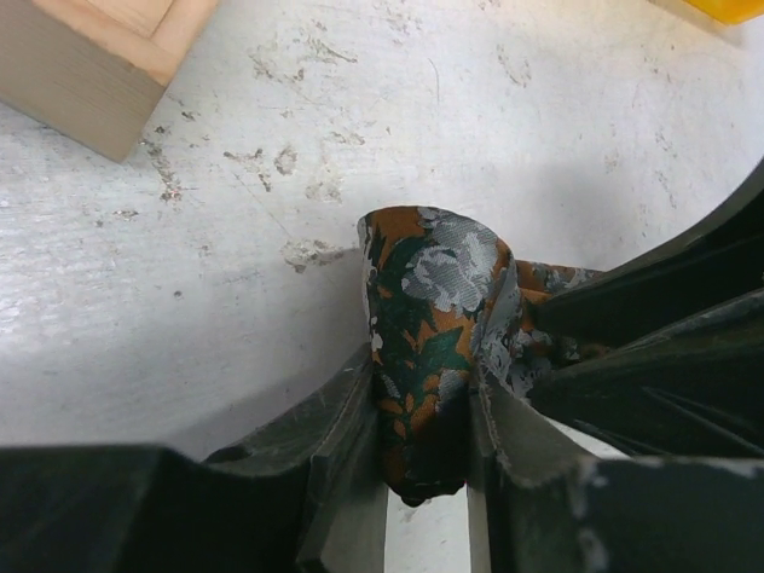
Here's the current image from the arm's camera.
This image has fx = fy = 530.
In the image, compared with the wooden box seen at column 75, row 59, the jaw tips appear lower.
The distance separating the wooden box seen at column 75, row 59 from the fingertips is 10.4 cm.
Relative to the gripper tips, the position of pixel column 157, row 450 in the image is lower.
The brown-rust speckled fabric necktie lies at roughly 12.3 cm from the camera.
